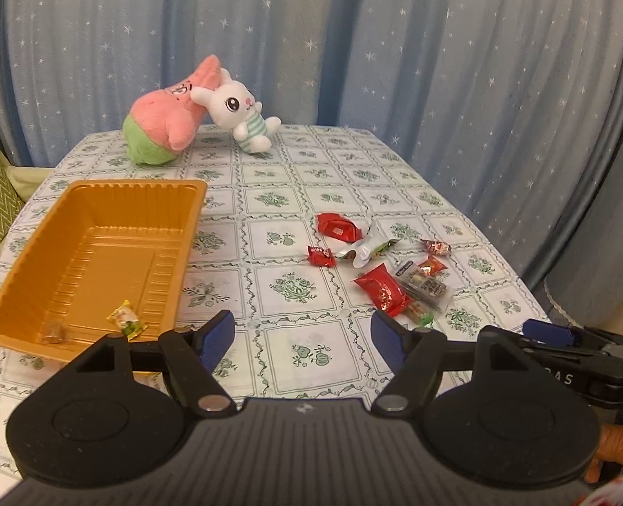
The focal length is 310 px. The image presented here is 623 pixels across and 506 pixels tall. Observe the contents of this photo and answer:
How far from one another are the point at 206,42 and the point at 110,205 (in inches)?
22.97

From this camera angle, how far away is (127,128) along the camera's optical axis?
17.59 inches

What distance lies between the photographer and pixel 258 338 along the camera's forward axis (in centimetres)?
29.2

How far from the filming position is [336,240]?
425mm

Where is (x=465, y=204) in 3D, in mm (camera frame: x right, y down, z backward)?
(540, -164, -958)

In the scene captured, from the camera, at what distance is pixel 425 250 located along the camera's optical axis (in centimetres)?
43.8

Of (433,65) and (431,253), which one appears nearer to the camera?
(431,253)

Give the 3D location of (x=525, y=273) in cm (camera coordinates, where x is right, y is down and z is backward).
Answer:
(98.4, 10.3, -115.0)

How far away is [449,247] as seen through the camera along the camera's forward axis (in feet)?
1.422

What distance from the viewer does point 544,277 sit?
1.067 meters

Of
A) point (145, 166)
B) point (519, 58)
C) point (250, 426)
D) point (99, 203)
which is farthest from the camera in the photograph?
point (519, 58)

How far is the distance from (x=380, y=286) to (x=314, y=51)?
0.611 metres

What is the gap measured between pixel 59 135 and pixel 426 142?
1.337 m

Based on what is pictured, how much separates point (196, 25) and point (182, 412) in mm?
889

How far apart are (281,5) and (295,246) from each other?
2.151ft

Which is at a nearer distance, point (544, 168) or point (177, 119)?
point (177, 119)

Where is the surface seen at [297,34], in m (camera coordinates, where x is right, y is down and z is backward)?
(-0.031, -0.534, -0.609)

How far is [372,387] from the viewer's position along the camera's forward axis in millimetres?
268

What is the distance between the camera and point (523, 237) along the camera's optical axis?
1080 mm

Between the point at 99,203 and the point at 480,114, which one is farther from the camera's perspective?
the point at 480,114

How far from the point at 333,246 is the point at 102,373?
36.5 cm

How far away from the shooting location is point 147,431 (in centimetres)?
4.7

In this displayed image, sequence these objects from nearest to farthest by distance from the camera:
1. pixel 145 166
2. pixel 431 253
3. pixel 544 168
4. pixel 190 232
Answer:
pixel 190 232 < pixel 431 253 < pixel 145 166 < pixel 544 168
